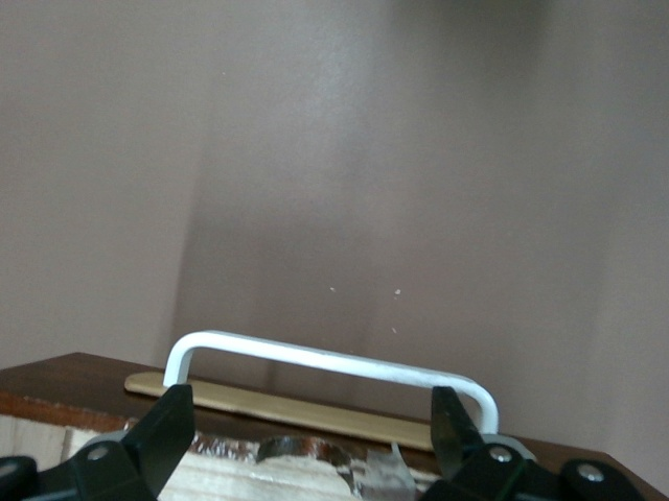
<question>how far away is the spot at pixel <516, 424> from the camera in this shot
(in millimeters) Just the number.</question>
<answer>336</answer>
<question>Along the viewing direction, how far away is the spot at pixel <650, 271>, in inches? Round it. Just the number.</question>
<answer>13</answer>
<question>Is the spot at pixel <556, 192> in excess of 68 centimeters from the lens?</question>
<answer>no</answer>
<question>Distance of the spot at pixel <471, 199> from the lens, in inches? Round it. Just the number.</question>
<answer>13</answer>
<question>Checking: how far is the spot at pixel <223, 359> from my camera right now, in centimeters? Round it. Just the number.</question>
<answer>36</answer>
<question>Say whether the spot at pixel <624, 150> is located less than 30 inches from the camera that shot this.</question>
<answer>yes</answer>
